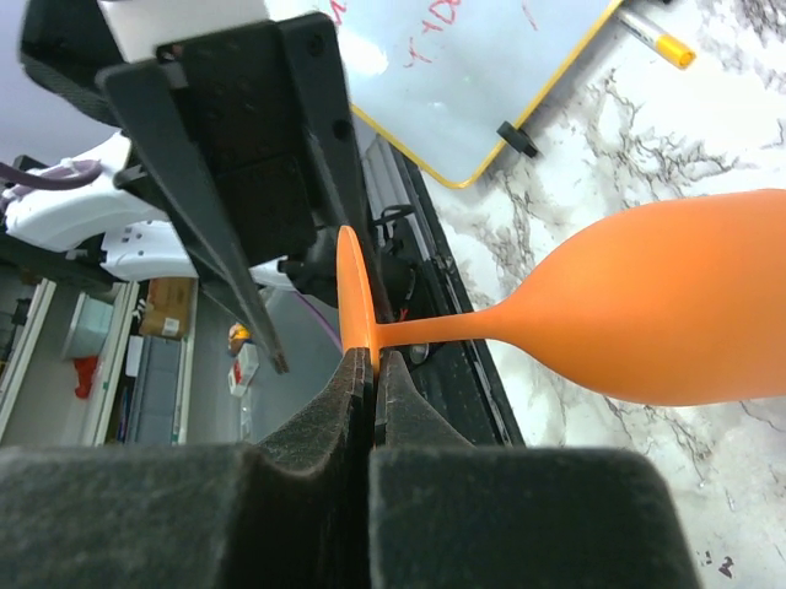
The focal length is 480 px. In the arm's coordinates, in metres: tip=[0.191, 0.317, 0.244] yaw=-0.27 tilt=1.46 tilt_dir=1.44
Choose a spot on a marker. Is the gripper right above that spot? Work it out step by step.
Marker: at (667, 46)
Spot straight below the gripper: (705, 451)
Offset right in the picture: about 0.070 m (as if seen from straight overhead; perspective puts the point's pixel left of the landing spot)
Offset up in the picture: about 0.275 m
Picture right, in the arm's axes = (cos(yaw), sin(yaw)) = (cos(-0.27), sin(-0.27)) = (0.964, -0.267)
Picture up, in the arm's axes = (-sin(yaw), cos(yaw)) = (0.267, 0.964)
Move = offset right * picture right + offset up * picture up = 0.070 * (0.964, -0.267) + 0.275 * (0.267, 0.964) = (0.141, 0.246) m
New position = tip + move = (0.191, 0.317) + (0.141, 0.246) = (0.332, 0.563) m
Length of the move = sqrt(0.141^2 + 0.246^2) = 0.284 m
Lined up (within 0.02 m)? 0.284 >= 0.02, so no
